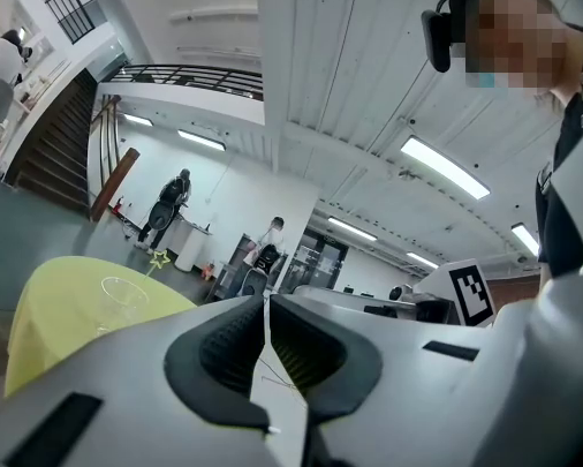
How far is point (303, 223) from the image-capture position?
3.187 metres

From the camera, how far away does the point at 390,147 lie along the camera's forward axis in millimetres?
1889

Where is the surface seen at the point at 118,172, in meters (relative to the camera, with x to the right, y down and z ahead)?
(-2.469, -0.819, 1.657)

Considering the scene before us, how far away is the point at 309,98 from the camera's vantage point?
1.645 m

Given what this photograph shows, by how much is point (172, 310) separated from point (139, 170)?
4.241 m

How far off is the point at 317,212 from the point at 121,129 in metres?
6.007

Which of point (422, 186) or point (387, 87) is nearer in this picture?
point (387, 87)

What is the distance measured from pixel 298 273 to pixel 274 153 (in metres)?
3.522

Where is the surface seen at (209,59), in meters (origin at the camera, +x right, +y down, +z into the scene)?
(-2.609, -5.901, 3.735)

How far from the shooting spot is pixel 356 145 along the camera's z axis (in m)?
2.099

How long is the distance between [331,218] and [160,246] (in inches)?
131.21

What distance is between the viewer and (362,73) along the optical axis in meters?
1.175

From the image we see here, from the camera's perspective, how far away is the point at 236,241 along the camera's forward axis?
2.964 m

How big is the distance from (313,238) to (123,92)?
6.210 metres

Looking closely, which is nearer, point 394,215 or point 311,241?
point 394,215

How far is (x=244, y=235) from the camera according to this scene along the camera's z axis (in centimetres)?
292.6

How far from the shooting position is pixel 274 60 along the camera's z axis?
1.137 meters

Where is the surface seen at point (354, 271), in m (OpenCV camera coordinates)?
(1.829, 1.119, 5.039)

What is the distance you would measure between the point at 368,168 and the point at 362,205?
52.89 inches

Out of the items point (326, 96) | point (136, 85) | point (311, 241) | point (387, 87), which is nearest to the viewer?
point (387, 87)

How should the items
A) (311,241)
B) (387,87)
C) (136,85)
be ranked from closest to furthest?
(387,87) → (136,85) → (311,241)

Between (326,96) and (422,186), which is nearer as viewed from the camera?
(326,96)

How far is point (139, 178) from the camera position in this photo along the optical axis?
2896 millimetres
